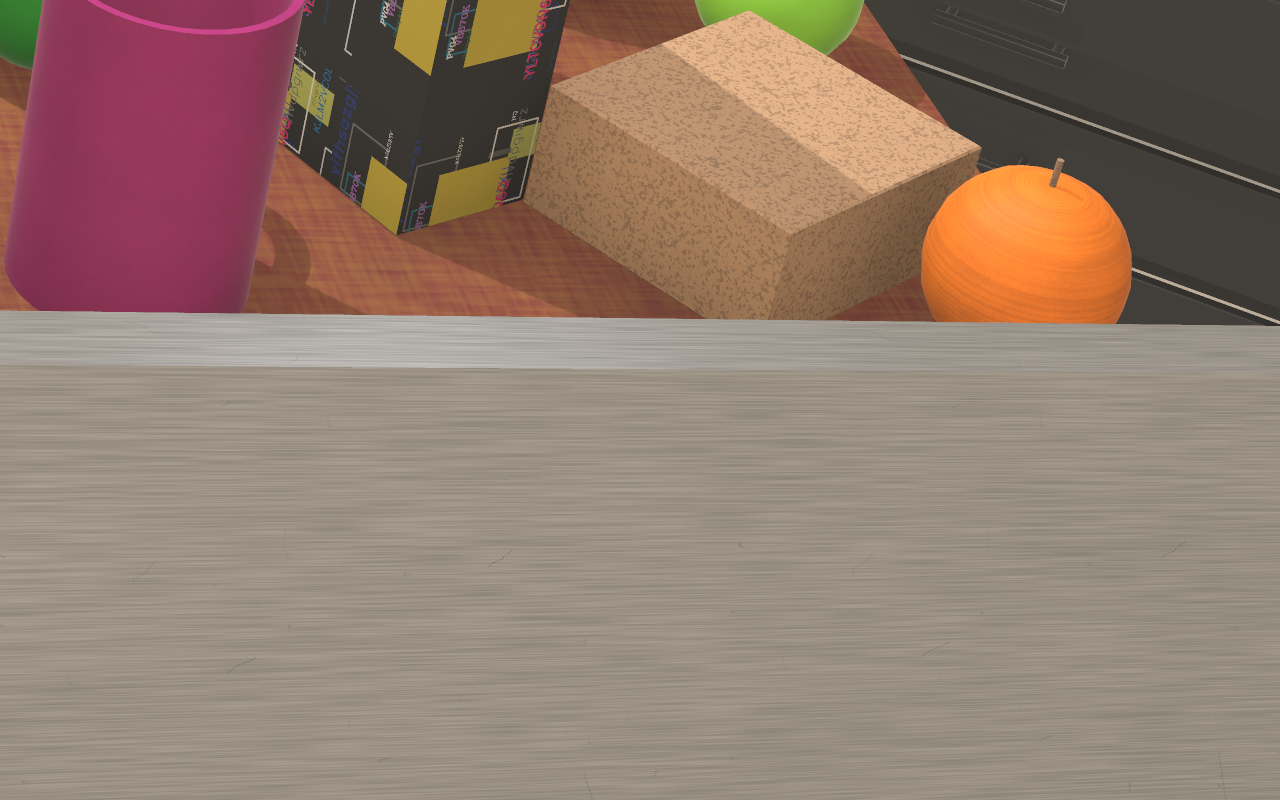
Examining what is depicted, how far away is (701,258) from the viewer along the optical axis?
1297 mm

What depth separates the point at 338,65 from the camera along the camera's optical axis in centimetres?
130.5

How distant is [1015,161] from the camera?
117.88 inches

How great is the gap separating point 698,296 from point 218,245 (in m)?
0.179

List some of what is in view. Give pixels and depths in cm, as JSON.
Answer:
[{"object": "box", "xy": [746, 173], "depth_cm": 129.4}]

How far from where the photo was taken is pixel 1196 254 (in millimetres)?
2981

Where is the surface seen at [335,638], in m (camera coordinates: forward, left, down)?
(0.861, 0.068, 0.054)

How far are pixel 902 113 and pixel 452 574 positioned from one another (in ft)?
1.741

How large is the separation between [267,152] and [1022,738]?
0.373 meters

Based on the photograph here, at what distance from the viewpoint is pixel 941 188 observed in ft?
4.393

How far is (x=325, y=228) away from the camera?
4.266 feet

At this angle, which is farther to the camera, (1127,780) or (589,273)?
(589,273)

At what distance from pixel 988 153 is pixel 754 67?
165.8 cm

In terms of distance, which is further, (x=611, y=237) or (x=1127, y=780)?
(x=611, y=237)

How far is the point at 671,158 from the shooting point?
129.2 centimetres

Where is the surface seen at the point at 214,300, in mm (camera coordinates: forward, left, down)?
(1224, 136, -32)

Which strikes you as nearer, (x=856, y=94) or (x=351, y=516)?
(x=351, y=516)

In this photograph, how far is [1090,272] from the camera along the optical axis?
50.55 inches
